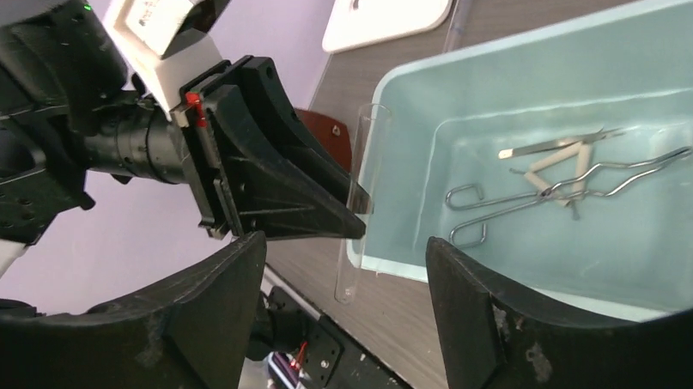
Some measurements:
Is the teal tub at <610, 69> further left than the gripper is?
nope
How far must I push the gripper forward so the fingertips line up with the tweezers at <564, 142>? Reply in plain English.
The forward distance from the fingertips along the gripper's pointing direction to the tweezers at <564, 142> is 21.3 centimeters.
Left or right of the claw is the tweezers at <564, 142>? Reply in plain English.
Relative to the end effector, the tweezers at <564, 142> falls on the right.
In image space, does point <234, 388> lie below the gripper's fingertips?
Yep.
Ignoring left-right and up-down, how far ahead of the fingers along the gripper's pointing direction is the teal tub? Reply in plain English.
The axial distance from the jaws to the teal tub is 19.4 centimeters.
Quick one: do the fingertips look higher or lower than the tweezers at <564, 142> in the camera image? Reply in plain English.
In the camera image, the fingertips appear lower than the tweezers at <564, 142>.
